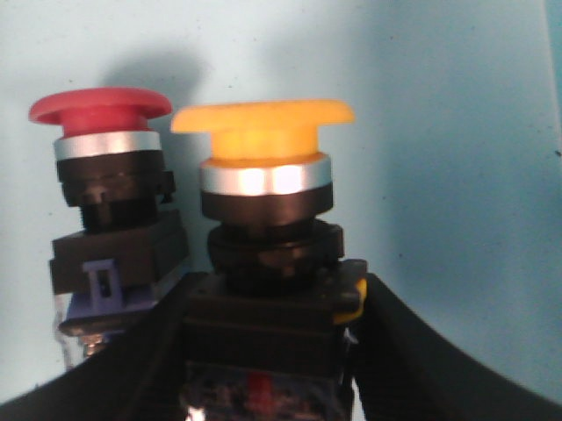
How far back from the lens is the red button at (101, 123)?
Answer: About 12.1 centimetres.
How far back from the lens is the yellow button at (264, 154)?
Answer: About 9.0 centimetres.
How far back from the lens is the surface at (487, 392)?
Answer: About 6.5 centimetres.
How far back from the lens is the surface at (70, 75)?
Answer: About 17.0 centimetres.
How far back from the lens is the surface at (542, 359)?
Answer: About 16.1 centimetres.
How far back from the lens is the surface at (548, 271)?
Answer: About 16.0 centimetres.
